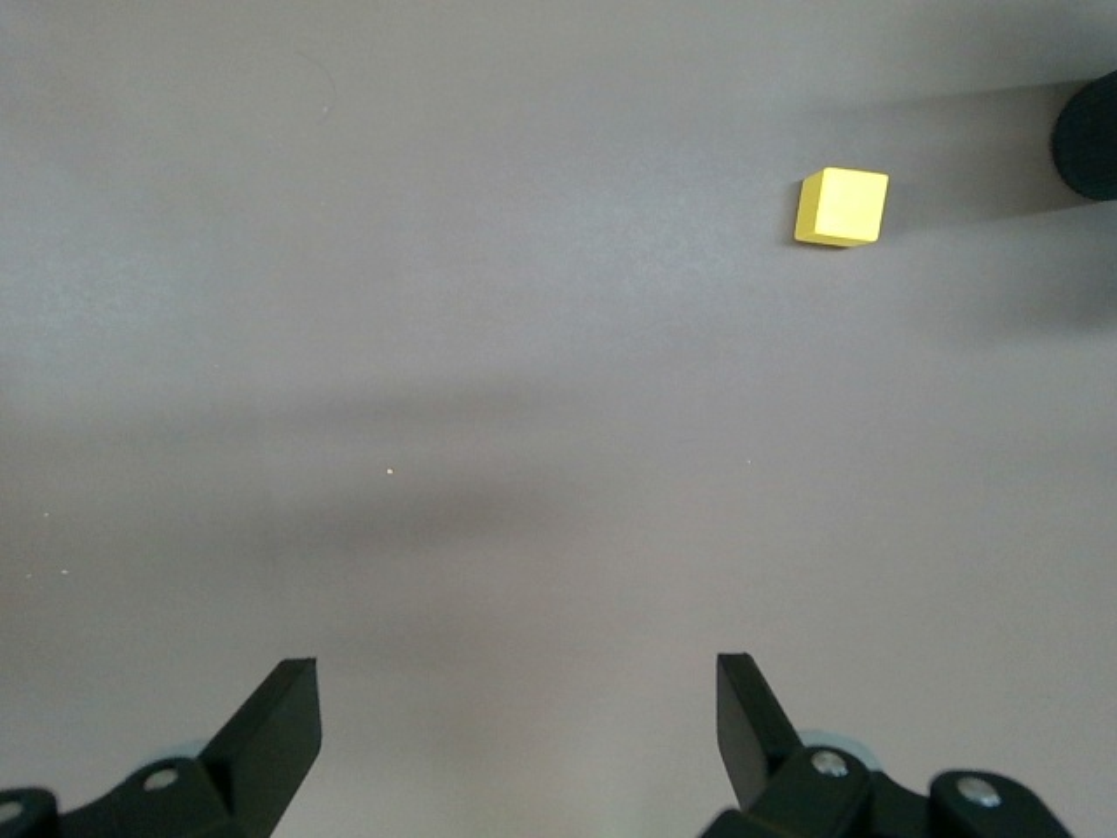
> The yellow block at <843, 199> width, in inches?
Roughly 2.4 in
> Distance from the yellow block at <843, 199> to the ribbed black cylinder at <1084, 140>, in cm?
Roughly 19.5 cm
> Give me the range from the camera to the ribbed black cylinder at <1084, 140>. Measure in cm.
Roughly 51.3 cm
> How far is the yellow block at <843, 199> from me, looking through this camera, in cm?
Roughly 50.5 cm
